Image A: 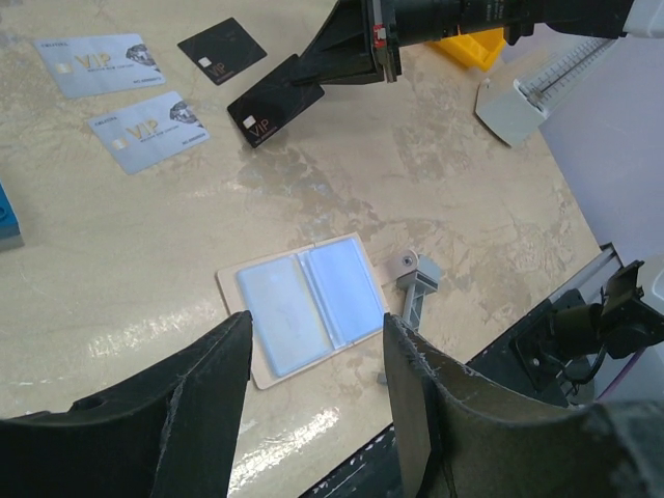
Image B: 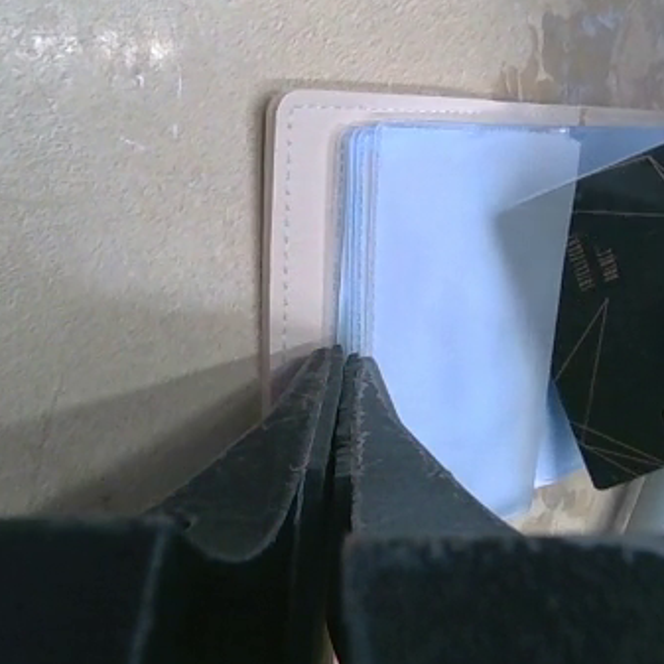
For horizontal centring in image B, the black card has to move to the left.
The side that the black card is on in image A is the left.
